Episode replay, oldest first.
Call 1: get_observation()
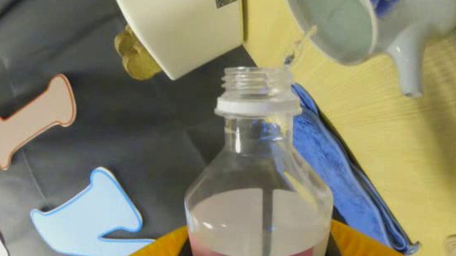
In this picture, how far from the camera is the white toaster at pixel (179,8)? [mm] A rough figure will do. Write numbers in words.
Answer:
two hundred ninety-nine millimetres
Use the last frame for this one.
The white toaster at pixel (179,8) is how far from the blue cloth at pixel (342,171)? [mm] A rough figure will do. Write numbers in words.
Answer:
three hundred sixty-eight millimetres
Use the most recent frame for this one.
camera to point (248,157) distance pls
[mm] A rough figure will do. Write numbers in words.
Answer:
one hundred three millimetres
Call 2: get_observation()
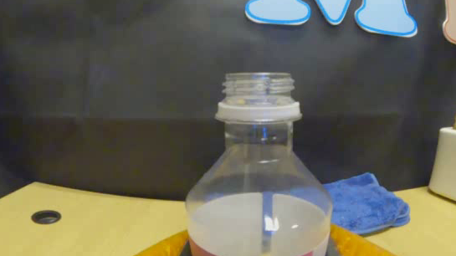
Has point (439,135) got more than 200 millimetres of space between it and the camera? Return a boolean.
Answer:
true
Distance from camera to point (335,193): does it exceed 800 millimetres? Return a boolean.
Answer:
false
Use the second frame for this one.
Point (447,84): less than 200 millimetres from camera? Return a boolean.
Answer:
false
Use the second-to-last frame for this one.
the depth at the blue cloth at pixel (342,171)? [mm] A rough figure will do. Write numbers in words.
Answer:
four hundred three millimetres
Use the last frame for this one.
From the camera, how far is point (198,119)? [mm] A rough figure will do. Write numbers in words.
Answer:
four hundred seventy-six millimetres
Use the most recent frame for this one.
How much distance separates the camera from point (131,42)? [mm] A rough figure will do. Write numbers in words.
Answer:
four hundred forty-seven millimetres
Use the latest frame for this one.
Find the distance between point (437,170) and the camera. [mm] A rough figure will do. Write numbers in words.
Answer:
four hundred forty-seven millimetres
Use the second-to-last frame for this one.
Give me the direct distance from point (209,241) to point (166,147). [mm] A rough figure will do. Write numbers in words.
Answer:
four hundred twenty-four millimetres
